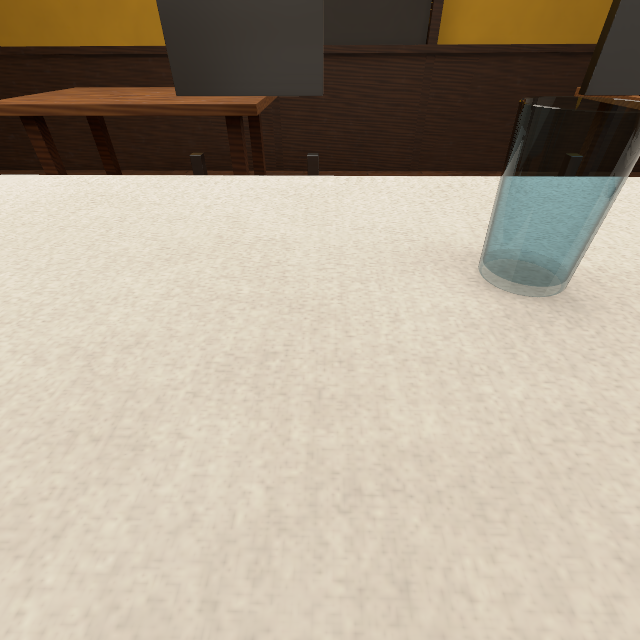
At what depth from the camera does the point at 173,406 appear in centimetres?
17.7

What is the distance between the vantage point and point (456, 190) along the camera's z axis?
0.439 meters

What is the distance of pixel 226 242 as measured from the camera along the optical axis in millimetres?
325

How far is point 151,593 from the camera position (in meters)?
0.116

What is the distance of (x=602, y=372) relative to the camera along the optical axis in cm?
19.4

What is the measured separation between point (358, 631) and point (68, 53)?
12.730 feet

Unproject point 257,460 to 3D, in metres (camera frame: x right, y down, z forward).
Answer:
(-0.027, 0.061, 0.154)

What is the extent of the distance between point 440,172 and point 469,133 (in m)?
0.361

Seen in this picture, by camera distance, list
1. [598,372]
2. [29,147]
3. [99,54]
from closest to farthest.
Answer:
[598,372] → [99,54] → [29,147]

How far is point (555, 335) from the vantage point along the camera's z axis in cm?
21.9

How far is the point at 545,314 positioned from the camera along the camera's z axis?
0.775 ft

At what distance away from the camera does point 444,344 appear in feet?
0.699

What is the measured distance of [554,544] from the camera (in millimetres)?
127

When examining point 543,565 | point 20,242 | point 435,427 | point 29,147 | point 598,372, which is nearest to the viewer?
point 543,565

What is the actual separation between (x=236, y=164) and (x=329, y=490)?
1656 millimetres

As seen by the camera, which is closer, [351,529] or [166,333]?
[351,529]

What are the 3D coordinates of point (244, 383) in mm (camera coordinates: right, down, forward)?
(-40, 34, 189)

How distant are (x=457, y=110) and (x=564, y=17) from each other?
0.921m

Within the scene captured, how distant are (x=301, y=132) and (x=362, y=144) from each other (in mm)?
532

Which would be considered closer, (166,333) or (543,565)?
(543,565)

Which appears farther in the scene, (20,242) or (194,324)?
(20,242)

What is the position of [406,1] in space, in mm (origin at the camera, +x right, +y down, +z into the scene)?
(621, -2288, 2553)

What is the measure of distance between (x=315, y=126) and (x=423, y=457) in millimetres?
3303
